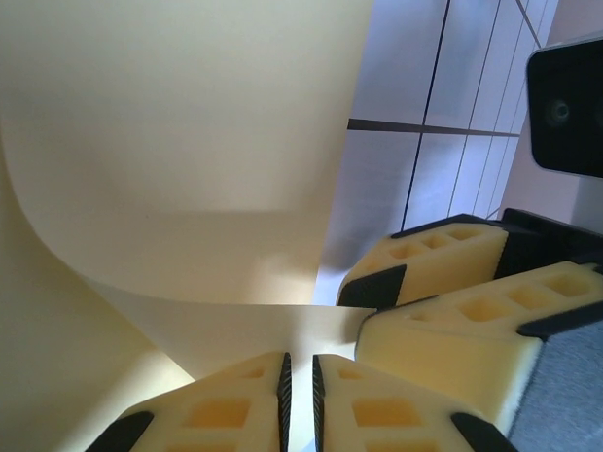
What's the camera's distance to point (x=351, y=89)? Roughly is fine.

about 13 centimetres

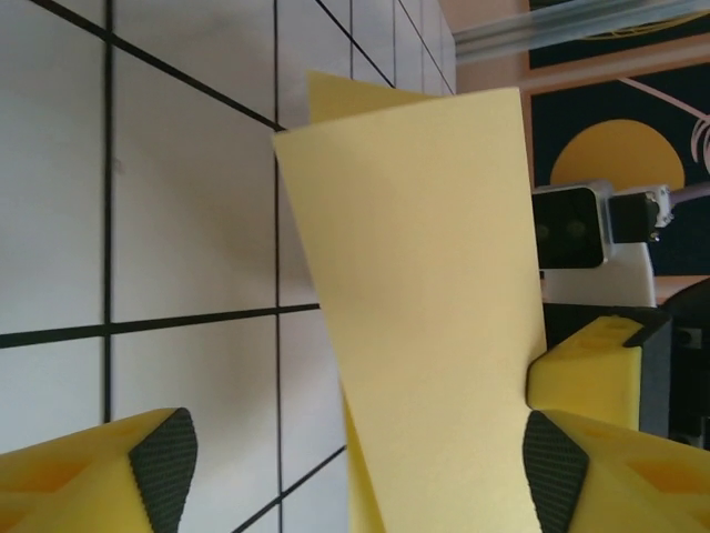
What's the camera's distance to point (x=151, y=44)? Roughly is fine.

about 17 centimetres

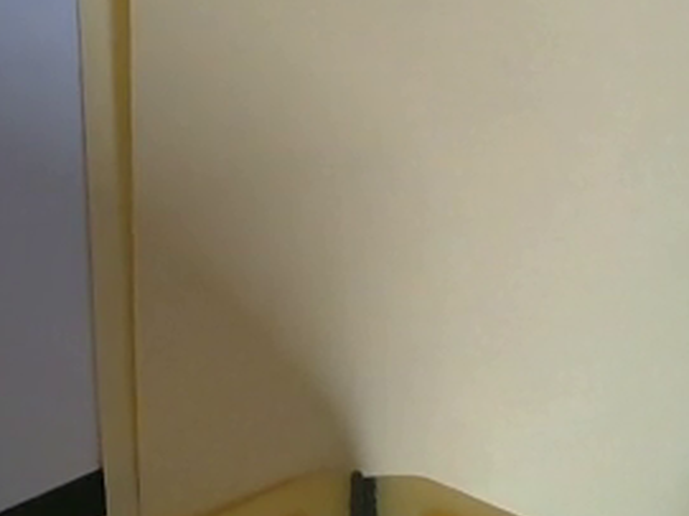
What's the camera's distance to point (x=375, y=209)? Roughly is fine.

about 9 centimetres

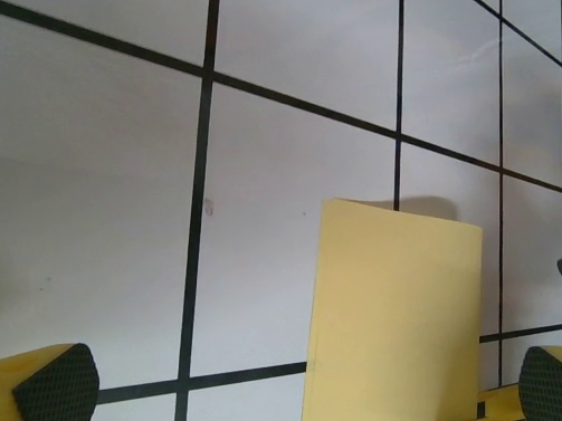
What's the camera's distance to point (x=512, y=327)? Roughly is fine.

about 26 centimetres

